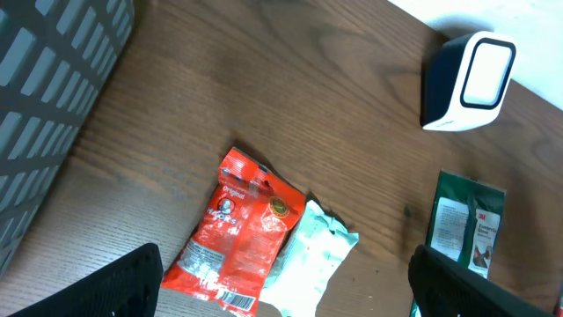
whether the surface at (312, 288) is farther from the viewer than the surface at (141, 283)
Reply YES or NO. YES
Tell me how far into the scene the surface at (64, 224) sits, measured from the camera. 28.4 centimeters, roughly.
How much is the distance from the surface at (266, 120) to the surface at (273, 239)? Around 14.1 centimeters.
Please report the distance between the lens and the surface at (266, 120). Maybe 35.0 centimeters.
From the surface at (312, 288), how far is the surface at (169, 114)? Around 26.0 centimeters.
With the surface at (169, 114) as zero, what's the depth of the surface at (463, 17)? By about 8.2 centimeters.
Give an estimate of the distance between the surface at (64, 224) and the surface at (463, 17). Close to 55.5 centimeters.
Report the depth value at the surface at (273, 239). About 31.6 centimeters from the camera.
